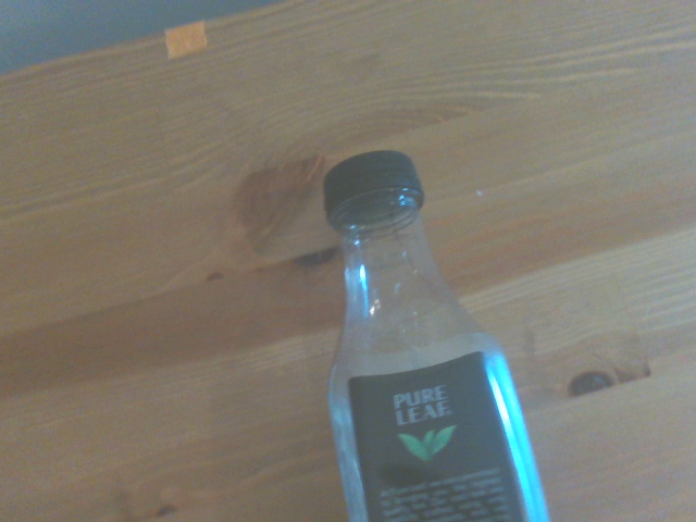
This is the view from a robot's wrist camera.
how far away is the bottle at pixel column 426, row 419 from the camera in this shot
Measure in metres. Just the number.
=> 0.21
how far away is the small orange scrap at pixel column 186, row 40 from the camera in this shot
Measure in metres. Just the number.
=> 0.34
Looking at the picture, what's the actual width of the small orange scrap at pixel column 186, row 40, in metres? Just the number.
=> 0.02
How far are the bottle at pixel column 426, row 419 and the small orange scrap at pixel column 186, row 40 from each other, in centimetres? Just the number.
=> 24
